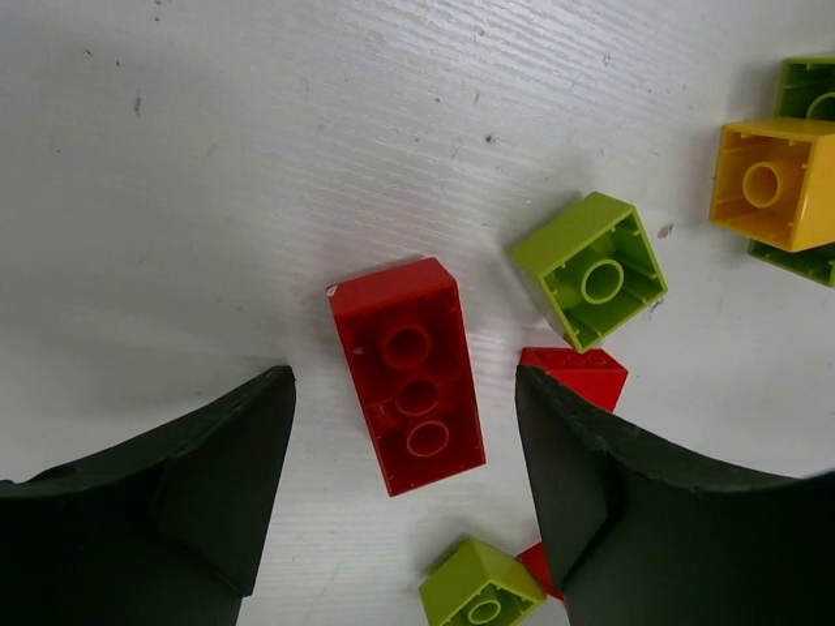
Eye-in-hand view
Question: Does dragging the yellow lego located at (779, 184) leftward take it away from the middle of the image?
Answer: no

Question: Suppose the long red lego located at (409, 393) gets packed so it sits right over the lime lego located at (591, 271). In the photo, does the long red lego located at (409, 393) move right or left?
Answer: right

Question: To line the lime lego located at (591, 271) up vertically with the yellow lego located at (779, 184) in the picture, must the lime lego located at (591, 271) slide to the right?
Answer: yes

